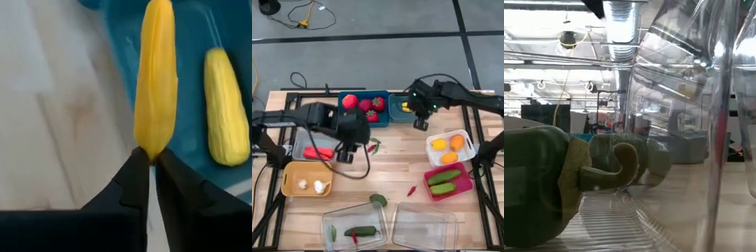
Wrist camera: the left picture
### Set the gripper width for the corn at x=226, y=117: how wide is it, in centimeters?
My estimate is 3.6 cm.

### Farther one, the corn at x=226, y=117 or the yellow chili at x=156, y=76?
It would be the corn.

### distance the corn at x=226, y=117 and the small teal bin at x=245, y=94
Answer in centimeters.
The distance is about 4.2 cm.

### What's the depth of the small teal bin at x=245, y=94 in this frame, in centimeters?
It's roughly 26.5 cm from the lens.

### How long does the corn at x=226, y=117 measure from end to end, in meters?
Estimated 0.124 m.

